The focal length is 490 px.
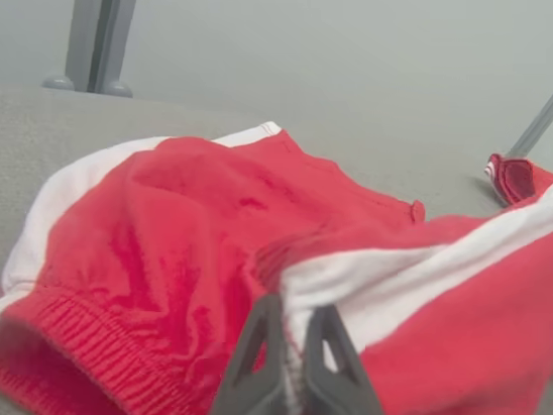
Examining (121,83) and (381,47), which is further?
(381,47)

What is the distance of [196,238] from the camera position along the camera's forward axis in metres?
0.199

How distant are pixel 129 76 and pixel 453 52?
595mm

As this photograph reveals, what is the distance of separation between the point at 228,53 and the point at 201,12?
7.1 cm

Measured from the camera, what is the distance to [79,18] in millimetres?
631

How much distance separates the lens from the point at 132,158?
0.240 meters

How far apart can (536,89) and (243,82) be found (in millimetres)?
742

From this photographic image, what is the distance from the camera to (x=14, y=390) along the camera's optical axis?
15.6cm

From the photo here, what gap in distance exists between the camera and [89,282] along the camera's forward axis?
175 millimetres

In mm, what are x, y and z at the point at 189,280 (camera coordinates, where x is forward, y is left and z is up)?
(185, 32, -27)

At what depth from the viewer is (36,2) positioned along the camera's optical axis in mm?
592

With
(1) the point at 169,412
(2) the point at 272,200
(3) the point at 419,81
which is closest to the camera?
(1) the point at 169,412

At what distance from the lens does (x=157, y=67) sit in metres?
0.712

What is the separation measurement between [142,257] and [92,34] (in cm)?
54.7

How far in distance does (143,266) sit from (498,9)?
37.80 inches

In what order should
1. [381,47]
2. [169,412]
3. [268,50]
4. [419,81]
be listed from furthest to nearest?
[419,81] > [381,47] > [268,50] > [169,412]

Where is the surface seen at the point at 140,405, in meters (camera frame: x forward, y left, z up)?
(0.148, 0.042, -0.061)

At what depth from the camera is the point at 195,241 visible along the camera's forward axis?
19.8cm

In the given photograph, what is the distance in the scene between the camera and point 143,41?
2.246ft

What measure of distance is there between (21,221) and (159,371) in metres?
0.115

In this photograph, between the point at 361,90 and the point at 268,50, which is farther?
the point at 361,90

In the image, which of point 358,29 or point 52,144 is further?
point 358,29

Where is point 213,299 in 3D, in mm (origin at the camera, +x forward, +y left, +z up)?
(178, 23, -33)
